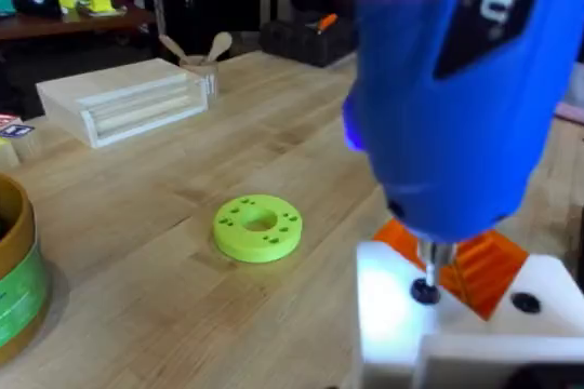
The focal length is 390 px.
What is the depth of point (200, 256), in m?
0.388
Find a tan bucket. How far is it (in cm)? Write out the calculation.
Position in the image: (13, 275)
Edges: (22, 187), (22, 349)
Size in the image = 349 - 187 = 162 px
Real size: about 11.9 cm
Distance = focal length * real size / size in the image = 390 * 11.9 / 162 = 28.6 cm
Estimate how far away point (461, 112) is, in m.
0.070
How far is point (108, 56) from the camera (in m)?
2.802
